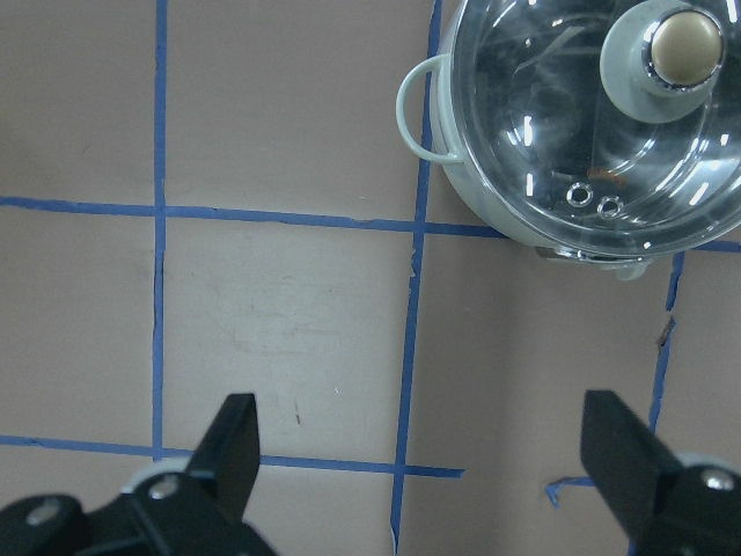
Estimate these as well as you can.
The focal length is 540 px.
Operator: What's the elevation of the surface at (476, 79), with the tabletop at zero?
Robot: around 12.4 centimetres
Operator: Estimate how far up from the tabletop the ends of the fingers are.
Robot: around 34.6 centimetres
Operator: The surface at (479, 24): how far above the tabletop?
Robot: around 13.2 centimetres
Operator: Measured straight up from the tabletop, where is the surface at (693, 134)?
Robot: around 9.7 centimetres
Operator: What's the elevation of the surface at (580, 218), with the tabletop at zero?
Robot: around 12.5 centimetres
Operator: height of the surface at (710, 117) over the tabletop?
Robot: around 9.9 centimetres
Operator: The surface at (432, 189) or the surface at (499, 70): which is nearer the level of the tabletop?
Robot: the surface at (432, 189)
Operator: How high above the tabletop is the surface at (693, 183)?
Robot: around 11.0 centimetres
